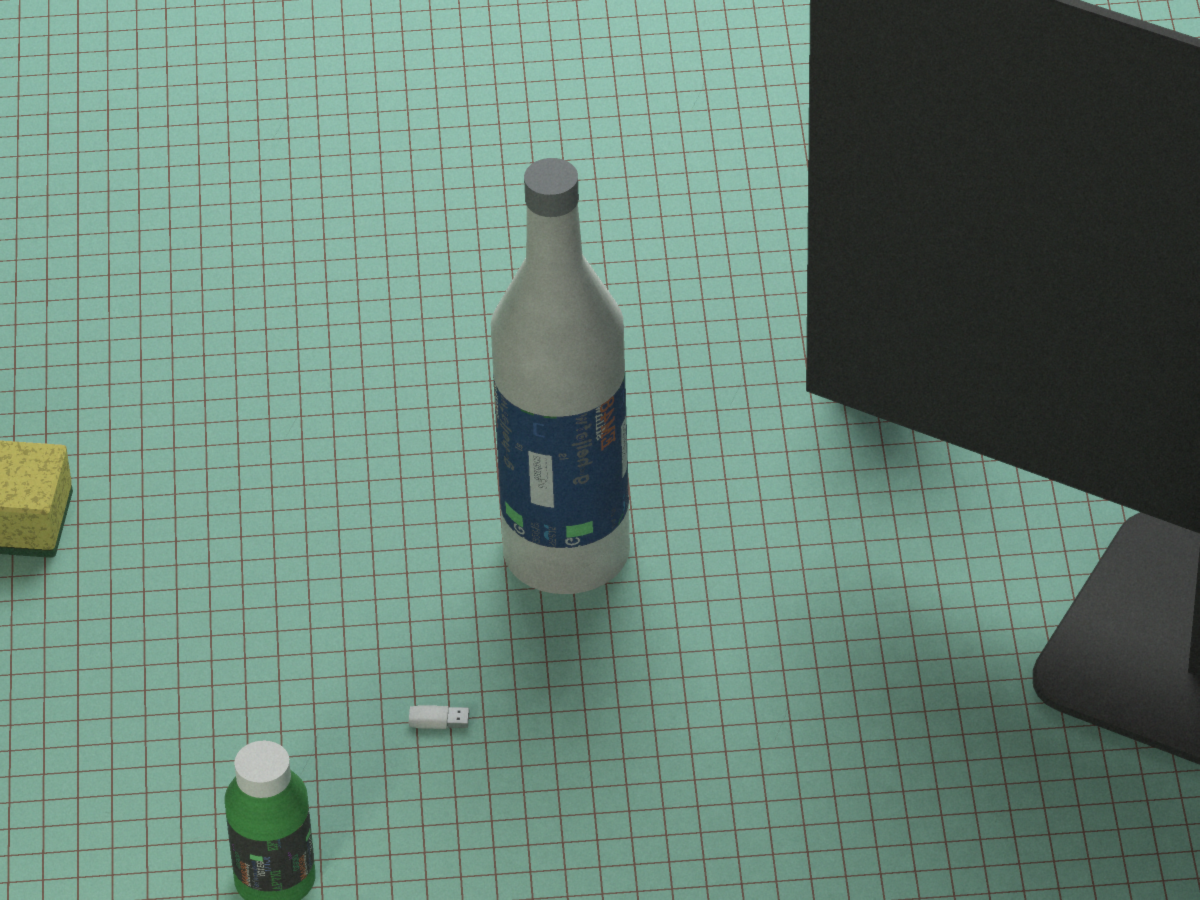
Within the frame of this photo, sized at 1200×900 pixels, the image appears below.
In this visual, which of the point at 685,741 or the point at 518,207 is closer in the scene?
the point at 685,741

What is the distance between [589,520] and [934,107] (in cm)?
35.2

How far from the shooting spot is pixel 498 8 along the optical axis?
3.276 m

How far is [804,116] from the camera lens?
10.480 feet

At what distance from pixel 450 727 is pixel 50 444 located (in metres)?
0.313

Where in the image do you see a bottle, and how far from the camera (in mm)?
[560,402], 2792 mm

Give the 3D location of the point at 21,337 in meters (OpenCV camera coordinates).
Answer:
(-0.361, -0.070, 3.069)

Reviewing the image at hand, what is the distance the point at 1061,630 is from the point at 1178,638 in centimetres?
6.8

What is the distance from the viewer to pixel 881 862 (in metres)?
2.760

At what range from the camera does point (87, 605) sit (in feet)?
9.547

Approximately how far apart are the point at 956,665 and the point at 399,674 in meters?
0.324

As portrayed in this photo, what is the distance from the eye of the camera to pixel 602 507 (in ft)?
9.399

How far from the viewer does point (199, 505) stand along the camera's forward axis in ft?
9.727

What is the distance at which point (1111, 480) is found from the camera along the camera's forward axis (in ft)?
9.198

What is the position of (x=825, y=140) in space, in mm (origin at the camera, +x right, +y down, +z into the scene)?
(125, -172, 2734)

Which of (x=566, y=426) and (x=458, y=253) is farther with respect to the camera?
(x=458, y=253)

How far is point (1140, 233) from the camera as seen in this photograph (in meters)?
2.660

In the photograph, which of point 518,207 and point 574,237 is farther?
point 518,207
